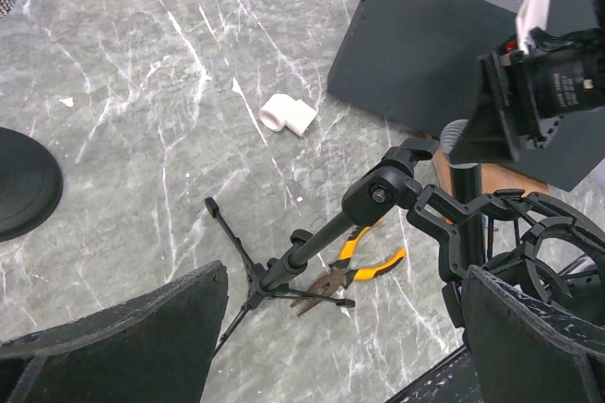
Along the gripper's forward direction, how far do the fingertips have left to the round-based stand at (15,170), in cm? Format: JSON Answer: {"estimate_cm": 17.7}
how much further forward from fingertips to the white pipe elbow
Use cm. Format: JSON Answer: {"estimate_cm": 32.8}
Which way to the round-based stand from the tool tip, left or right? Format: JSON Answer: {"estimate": "left"}
